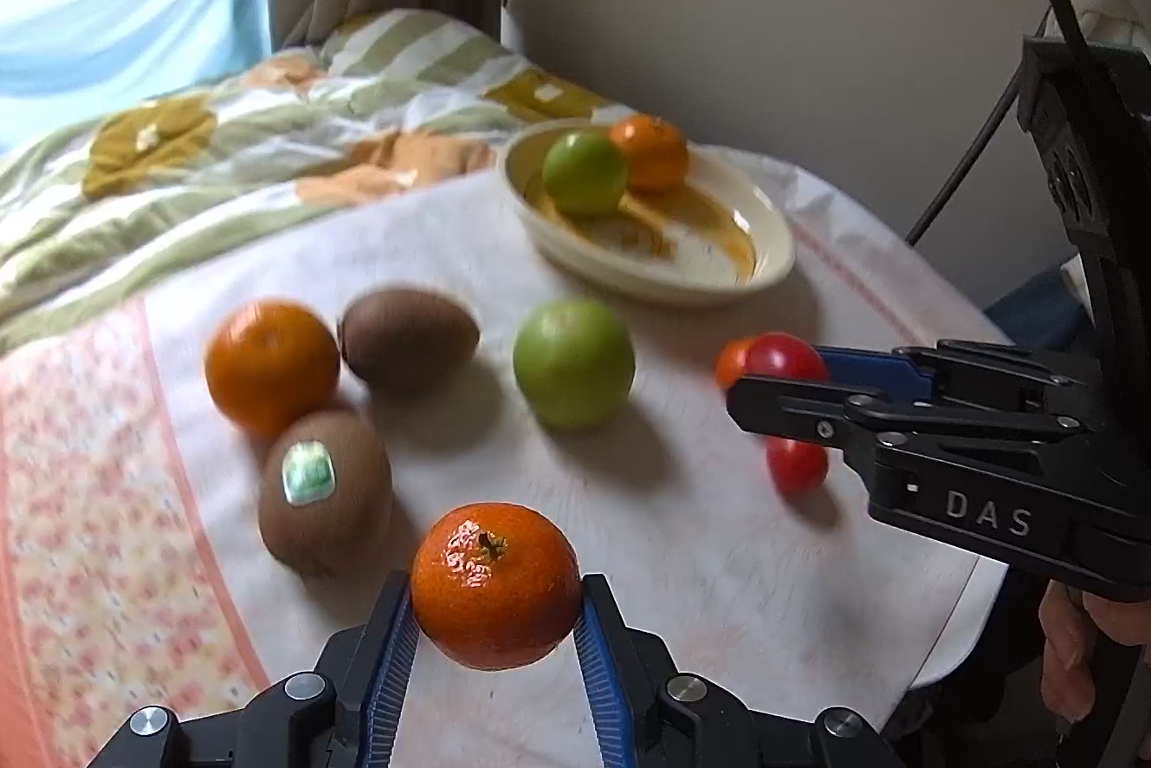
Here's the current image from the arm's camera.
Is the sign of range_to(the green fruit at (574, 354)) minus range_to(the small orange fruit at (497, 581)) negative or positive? positive
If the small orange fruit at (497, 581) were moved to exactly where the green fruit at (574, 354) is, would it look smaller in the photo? yes
